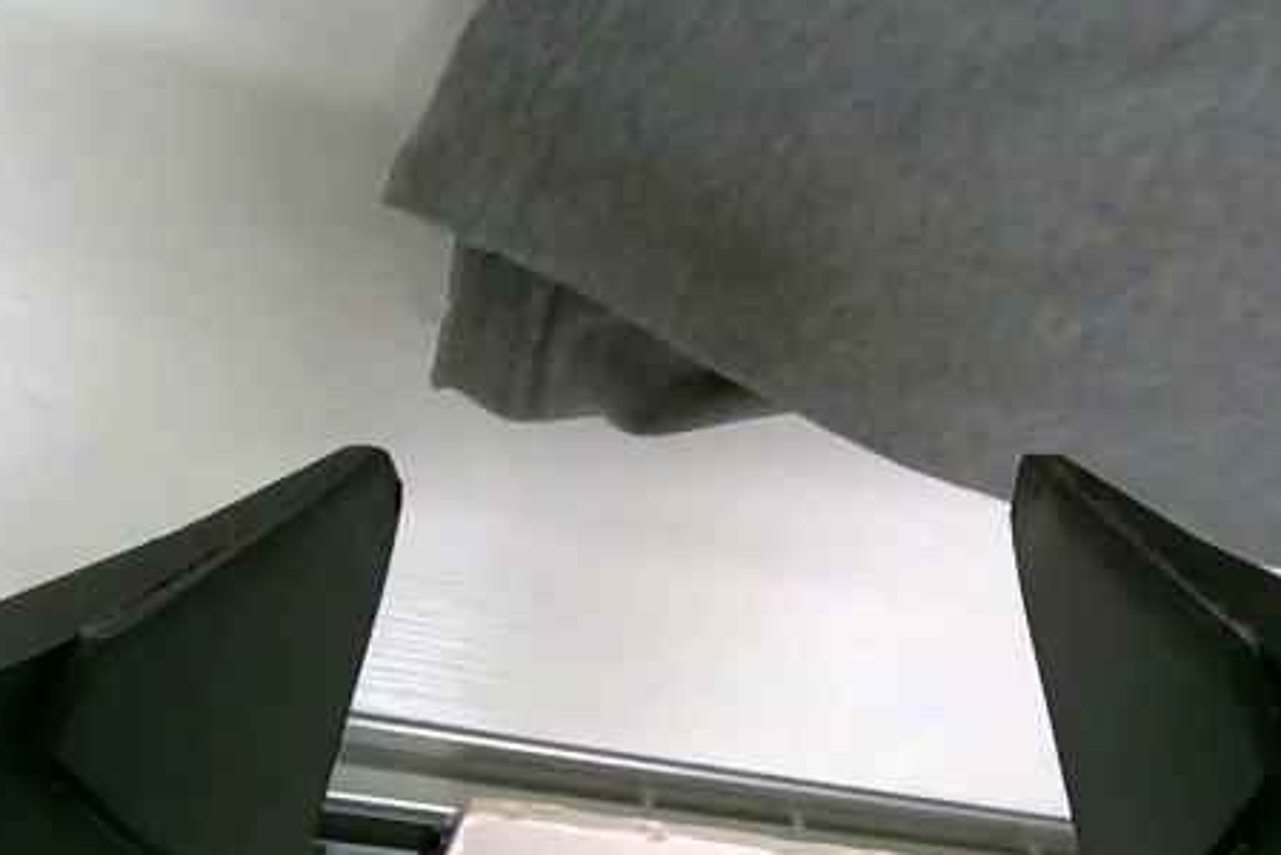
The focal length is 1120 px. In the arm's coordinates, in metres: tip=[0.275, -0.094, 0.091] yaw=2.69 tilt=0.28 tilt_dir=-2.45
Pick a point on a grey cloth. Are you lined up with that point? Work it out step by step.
Grey cloth: at (1133, 67)
Going straight down, the gripper lands at: (666, 203)
Error right in the image ~ 0.085 m
Error up in the image ~ 0.024 m
Image right, in the arm's axes = (cos(yaw), sin(yaw)) = (cos(2.69), sin(2.69)) = (-0.900, 0.436)
Image up, in the arm's axes = (-sin(yaw), cos(yaw)) = (-0.436, -0.900)
Move = error right * image right + error up * image up = 0.085 * (-0.900, 0.436) + 0.024 * (-0.436, -0.900) = (-0.087, 0.015) m
New position = tip + move = (0.275, -0.094) + (-0.087, 0.015) = (0.188, -0.079) m
Length of the move = sqrt((-0.087)**2 + 0.015**2) = 0.088 m
Lined up (within 0.02 m)? 0.088 >= 0.02, so no
